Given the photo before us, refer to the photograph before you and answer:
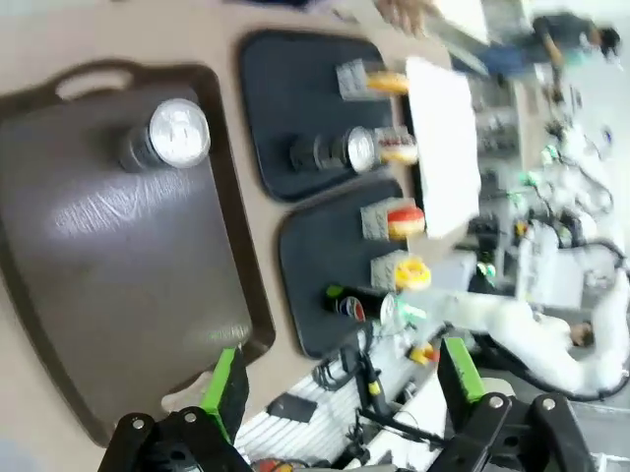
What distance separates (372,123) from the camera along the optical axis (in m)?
0.632

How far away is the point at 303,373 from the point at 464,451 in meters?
0.530

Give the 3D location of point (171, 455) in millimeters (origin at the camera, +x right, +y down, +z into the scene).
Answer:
(-45, 68, 92)

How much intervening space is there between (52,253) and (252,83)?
1.056 ft

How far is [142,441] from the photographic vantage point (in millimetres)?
87

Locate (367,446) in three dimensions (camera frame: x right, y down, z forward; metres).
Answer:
(0.166, 0.648, 0.988)

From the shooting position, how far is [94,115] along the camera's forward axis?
0.985 feet

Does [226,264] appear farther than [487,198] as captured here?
No

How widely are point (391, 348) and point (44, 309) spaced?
99.4 centimetres

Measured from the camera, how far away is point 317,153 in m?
0.453

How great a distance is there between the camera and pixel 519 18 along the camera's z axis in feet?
7.231

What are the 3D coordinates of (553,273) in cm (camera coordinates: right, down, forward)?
(176.9, 24.3, 222.9)

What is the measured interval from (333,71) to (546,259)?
2.483 m

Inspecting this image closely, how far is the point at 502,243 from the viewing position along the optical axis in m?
2.379

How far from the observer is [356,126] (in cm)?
60.0

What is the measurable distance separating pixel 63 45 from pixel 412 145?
0.524m

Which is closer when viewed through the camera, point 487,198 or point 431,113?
point 431,113

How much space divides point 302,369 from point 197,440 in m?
0.499

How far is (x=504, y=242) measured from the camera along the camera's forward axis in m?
2.374

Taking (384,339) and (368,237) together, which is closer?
(368,237)

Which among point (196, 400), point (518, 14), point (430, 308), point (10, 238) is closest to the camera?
point (10, 238)

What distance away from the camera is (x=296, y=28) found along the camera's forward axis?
0.478 m

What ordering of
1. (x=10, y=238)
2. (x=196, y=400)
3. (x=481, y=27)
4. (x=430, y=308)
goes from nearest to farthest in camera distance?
(x=10, y=238), (x=196, y=400), (x=430, y=308), (x=481, y=27)
